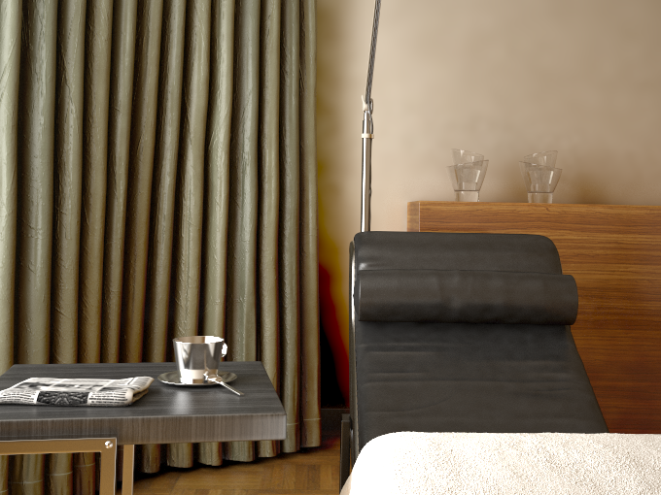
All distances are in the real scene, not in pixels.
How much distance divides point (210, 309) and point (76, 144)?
0.74 metres

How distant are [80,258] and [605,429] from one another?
1.51 meters

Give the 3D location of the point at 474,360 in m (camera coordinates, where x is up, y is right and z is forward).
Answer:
(-0.28, 0.36, 2.14)

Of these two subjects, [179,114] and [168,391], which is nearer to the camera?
[168,391]

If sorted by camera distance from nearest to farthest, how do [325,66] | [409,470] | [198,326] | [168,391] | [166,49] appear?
1. [409,470]
2. [168,391]
3. [166,49]
4. [198,326]
5. [325,66]

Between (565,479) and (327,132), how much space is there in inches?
91.3

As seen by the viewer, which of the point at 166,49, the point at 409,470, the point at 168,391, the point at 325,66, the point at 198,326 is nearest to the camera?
the point at 409,470

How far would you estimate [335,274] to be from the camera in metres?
3.37

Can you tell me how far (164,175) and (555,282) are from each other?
128cm

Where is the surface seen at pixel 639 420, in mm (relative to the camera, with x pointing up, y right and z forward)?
(-588, 1051, 2955)

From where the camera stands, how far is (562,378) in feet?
6.84

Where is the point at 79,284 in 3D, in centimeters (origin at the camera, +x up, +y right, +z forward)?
(-11, -73, 253)

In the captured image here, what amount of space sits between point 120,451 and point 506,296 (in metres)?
1.31

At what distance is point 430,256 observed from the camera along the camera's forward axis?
7.66 feet

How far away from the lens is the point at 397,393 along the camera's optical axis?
203 cm

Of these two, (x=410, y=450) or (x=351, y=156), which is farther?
(x=351, y=156)

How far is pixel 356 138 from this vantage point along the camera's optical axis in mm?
3348

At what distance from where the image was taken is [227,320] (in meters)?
2.95

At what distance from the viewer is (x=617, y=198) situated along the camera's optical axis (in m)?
3.37

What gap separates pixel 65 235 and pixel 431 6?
171cm

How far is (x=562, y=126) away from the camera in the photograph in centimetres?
335

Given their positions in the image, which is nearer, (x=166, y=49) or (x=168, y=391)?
(x=168, y=391)

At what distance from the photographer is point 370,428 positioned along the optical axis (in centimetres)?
194
